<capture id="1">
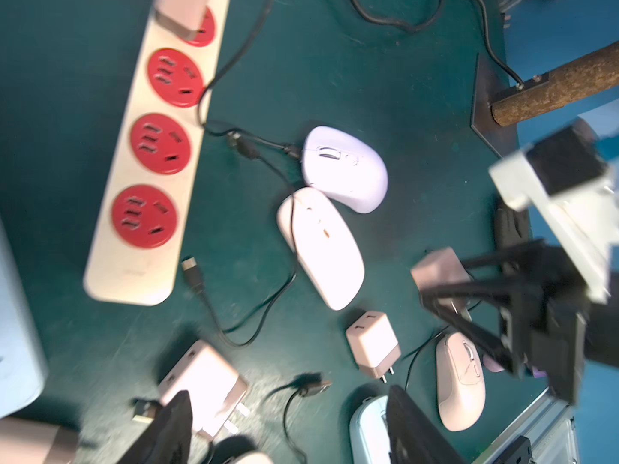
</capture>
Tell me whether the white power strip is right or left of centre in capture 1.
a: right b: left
b: left

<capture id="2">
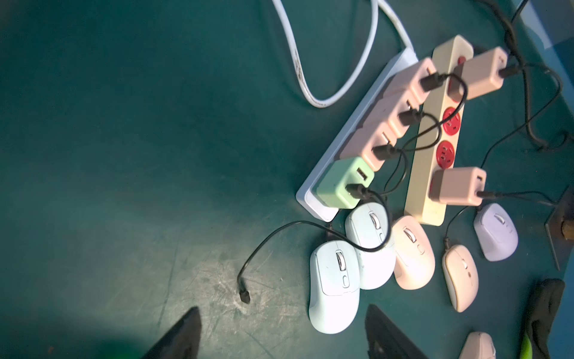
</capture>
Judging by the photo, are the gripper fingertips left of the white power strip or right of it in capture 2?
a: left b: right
a: left

